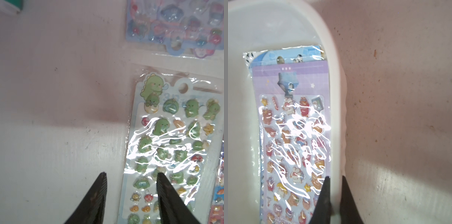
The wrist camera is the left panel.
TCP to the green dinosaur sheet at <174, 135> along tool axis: 5.0cm
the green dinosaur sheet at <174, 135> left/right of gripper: Right
